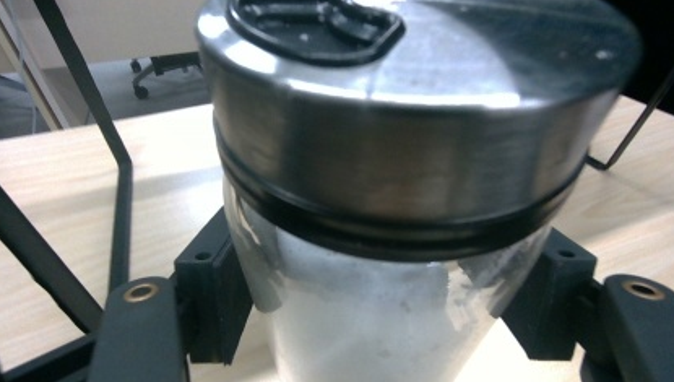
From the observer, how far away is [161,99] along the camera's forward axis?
178.6cm

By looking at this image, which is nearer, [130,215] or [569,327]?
[569,327]

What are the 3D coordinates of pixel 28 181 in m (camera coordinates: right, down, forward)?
(-0.255, -0.008, 0.291)

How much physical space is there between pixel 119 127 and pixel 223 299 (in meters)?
0.355

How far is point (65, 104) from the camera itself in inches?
56.43

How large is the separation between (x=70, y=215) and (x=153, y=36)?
51.96 inches

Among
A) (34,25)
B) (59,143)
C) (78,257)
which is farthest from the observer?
(34,25)

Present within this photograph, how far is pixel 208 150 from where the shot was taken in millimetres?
331

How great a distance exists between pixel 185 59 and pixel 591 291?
2.043 meters

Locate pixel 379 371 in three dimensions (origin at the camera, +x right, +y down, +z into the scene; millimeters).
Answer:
(9, 37, 72)

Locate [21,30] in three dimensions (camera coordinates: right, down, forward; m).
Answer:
(-1.065, -0.544, 1.195)

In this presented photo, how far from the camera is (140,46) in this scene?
52.45 inches

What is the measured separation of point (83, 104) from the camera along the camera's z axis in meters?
1.578

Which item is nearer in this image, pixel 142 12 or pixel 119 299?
pixel 119 299

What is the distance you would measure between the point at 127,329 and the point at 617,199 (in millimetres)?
352

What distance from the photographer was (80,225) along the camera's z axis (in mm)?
254

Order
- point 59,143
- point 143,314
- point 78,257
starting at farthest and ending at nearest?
point 59,143, point 78,257, point 143,314

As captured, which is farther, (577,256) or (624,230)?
(624,230)

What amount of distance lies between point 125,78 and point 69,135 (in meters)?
1.961

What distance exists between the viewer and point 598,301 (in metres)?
0.066

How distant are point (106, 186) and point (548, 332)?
1.045ft

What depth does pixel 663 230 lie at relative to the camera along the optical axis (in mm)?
259

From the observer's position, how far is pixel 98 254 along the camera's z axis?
0.233 meters
